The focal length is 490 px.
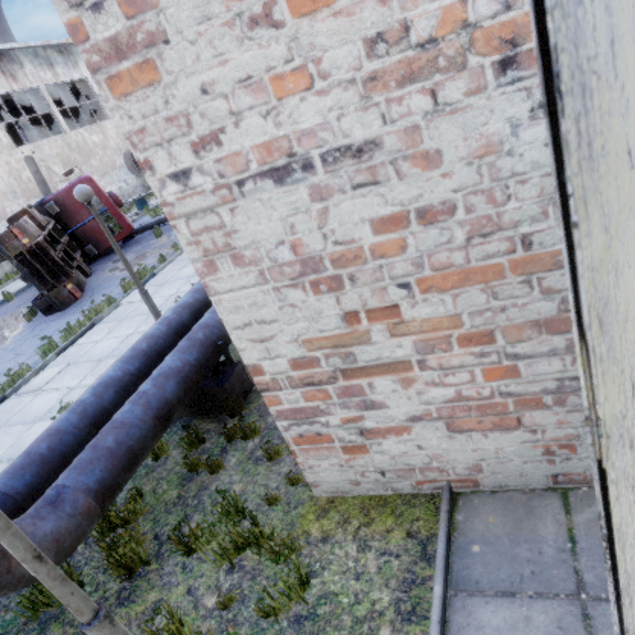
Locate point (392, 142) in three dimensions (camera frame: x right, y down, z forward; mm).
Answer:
(485, -1115, 3098)

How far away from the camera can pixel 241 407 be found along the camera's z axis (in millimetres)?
7234

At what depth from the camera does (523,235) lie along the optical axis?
316 centimetres

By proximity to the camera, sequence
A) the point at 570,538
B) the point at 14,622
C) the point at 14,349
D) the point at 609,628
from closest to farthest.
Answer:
the point at 609,628 < the point at 570,538 < the point at 14,622 < the point at 14,349

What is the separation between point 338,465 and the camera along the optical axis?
488 cm

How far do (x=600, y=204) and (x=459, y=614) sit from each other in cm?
398

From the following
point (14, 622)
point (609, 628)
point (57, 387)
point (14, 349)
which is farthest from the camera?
point (14, 349)

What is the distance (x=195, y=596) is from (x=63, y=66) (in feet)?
112

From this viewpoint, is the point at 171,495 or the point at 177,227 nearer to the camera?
the point at 177,227

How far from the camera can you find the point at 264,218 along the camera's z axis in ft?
12.0

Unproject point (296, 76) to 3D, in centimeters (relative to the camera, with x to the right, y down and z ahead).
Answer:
(-12, -149, 307)

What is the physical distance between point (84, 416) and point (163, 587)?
2.36 meters

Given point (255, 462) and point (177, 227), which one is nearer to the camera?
point (177, 227)

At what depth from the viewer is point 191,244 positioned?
3959 mm

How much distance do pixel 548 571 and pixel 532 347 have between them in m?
1.77

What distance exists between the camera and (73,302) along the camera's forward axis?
16.3 meters

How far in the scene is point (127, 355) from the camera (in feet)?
23.7

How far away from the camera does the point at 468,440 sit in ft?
13.9

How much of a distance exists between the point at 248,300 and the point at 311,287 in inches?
22.9

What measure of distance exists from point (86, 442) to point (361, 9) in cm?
559

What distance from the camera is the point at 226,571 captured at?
16.0ft

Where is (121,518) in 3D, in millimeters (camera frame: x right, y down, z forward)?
(-2309, 2390, 5929)

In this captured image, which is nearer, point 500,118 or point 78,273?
point 500,118
